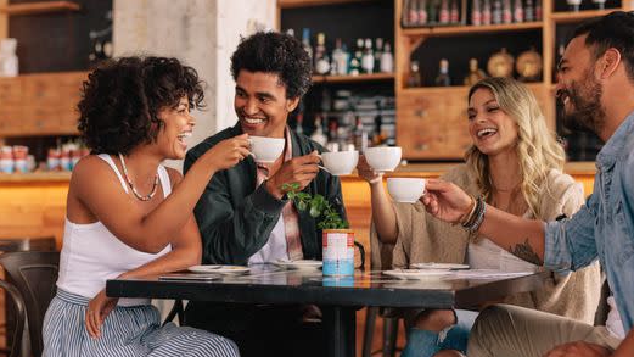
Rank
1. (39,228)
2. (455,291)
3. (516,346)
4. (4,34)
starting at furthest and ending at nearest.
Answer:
1. (4,34)
2. (39,228)
3. (516,346)
4. (455,291)

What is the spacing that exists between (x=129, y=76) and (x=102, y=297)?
607 mm

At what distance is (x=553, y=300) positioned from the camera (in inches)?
105

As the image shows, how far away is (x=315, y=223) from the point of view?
9.27ft

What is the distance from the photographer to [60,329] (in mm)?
2162

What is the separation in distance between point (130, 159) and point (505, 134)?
1.15 m

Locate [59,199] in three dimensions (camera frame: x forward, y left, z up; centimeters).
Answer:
(501, 138, -11)

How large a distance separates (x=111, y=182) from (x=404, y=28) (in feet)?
15.2

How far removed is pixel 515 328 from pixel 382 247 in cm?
70

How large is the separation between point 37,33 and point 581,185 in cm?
587

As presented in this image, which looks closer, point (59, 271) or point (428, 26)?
point (59, 271)

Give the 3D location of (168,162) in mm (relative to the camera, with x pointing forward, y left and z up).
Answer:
(4580, 722, 77)

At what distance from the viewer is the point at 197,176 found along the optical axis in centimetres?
217

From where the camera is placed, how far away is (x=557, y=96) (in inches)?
81.6

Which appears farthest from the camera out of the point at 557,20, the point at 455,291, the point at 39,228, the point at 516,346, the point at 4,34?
the point at 4,34

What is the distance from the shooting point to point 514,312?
2.28 metres

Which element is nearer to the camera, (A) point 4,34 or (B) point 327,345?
(B) point 327,345

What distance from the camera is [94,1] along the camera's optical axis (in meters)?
7.50

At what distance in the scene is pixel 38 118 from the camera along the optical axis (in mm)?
7210

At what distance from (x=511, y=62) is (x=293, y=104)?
12.8 ft

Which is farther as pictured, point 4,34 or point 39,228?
point 4,34

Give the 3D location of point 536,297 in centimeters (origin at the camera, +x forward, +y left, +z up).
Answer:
(269, -62, -34)

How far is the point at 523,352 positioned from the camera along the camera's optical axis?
218cm
